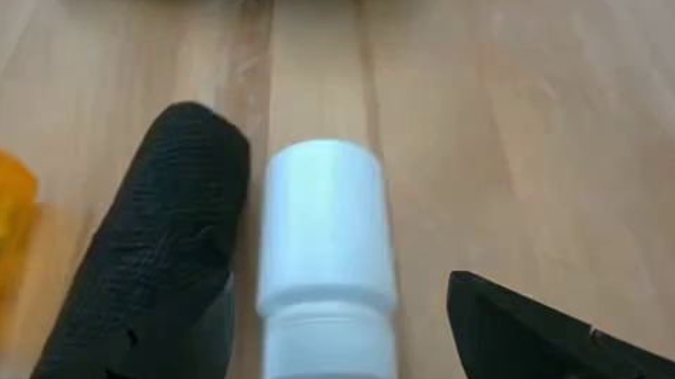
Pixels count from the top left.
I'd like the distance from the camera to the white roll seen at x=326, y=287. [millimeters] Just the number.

115

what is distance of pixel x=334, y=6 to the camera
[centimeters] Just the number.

24.2

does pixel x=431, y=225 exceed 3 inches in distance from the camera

yes

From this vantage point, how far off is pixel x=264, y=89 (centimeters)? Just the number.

21.1

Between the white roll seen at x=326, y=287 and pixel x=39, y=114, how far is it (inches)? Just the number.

7.0

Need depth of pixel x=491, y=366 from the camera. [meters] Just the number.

0.085

